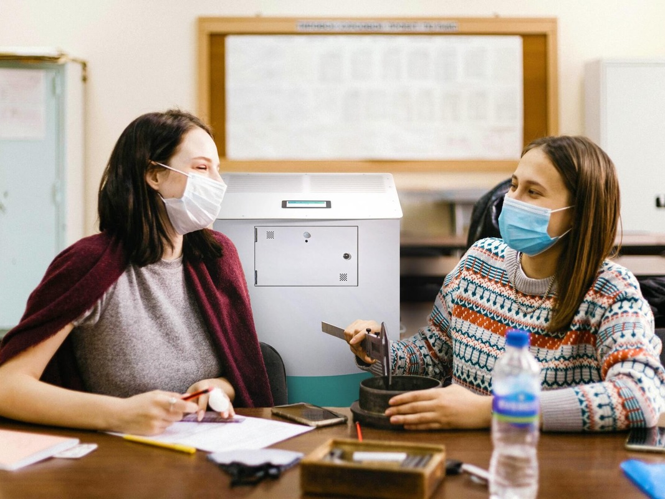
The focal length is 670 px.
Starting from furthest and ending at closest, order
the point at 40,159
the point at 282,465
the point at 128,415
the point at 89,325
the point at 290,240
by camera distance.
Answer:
the point at 40,159, the point at 290,240, the point at 89,325, the point at 128,415, the point at 282,465

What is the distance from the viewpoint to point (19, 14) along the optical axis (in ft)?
14.6

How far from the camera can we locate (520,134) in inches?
179

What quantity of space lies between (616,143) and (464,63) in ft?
3.66

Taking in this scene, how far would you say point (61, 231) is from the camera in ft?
13.4

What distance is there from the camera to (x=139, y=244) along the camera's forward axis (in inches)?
53.5

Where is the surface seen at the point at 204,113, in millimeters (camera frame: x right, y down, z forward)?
(-857, -909, 4457)

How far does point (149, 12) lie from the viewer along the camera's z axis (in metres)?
4.47

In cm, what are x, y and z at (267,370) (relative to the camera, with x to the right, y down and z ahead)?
(-16, 29, 161)

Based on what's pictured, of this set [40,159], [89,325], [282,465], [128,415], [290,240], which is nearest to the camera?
[282,465]

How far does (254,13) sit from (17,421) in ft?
12.6

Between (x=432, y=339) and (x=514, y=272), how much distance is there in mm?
274

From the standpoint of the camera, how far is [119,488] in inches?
33.0

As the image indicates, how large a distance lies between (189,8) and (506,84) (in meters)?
2.20

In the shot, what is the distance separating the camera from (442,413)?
1.07m

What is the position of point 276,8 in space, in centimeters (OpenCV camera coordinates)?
(-38, -162, 448)

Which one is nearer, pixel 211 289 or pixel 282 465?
pixel 282 465

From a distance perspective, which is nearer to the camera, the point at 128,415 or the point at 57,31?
the point at 128,415

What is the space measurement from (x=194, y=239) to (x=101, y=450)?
0.63 m

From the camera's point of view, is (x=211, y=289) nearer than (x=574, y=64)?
Yes

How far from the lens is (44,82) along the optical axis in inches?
159

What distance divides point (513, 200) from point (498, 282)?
170mm

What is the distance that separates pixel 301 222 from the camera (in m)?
1.79
